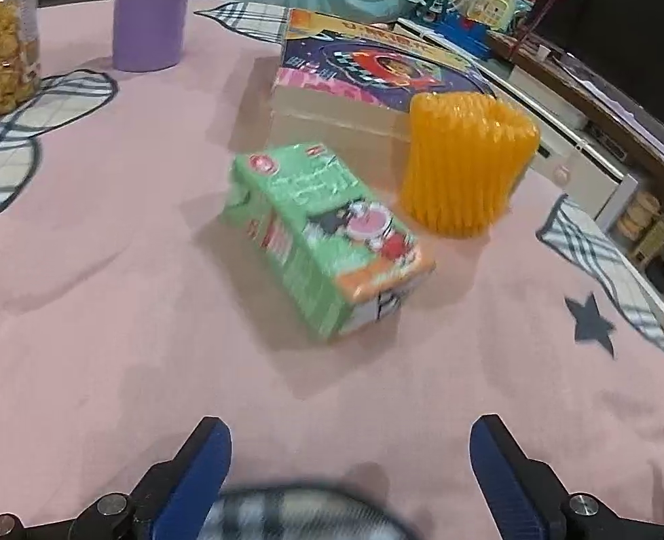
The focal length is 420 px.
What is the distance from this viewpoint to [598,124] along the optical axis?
1.064 m

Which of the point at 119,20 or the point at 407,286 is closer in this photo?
the point at 407,286

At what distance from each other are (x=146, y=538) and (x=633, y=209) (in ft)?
4.548

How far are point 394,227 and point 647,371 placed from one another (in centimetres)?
18.4

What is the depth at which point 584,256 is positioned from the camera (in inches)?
10.06

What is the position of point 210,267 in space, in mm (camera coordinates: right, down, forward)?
(-50, -1, 168)

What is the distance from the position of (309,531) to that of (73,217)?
16.3 cm

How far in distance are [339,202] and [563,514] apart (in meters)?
0.137

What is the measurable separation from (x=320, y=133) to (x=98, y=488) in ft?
0.660

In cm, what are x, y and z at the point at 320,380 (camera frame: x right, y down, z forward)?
(-0.4, 3.9, 14.7)

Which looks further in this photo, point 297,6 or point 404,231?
point 297,6

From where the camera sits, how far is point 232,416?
0.420 feet

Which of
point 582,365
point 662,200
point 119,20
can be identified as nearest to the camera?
point 582,365

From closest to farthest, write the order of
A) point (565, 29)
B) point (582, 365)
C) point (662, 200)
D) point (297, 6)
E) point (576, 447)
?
point (576, 447) < point (582, 365) < point (662, 200) < point (565, 29) < point (297, 6)

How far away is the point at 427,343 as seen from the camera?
0.171 m

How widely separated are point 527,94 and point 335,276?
141.4 centimetres

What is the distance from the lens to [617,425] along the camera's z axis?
16.5cm

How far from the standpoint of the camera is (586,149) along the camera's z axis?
108.7 cm

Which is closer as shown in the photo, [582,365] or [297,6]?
[582,365]

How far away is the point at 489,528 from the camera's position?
0.120 metres

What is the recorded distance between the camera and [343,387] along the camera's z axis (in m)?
0.147

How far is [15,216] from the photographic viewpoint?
0.514 ft

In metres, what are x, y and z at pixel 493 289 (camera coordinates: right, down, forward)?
(0.083, 0.009, 0.205)
